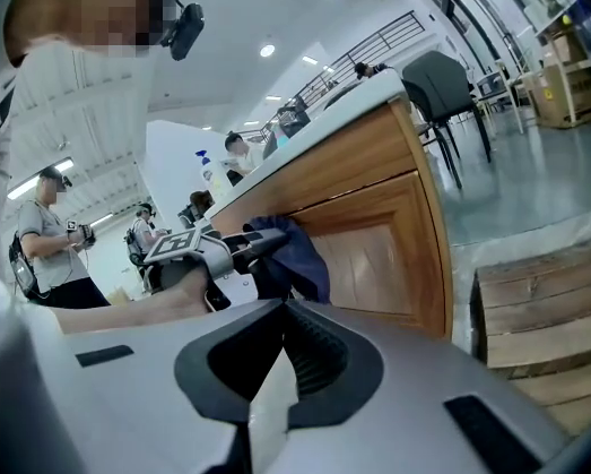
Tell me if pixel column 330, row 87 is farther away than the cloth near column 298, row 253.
Yes

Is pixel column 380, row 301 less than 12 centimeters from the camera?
No

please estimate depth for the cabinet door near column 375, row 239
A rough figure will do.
Roughly 22 centimeters

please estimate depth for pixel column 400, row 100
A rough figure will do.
Roughly 12 centimeters

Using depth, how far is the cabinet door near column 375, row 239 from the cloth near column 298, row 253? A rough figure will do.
Roughly 11 centimeters

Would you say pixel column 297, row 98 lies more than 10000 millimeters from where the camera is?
No

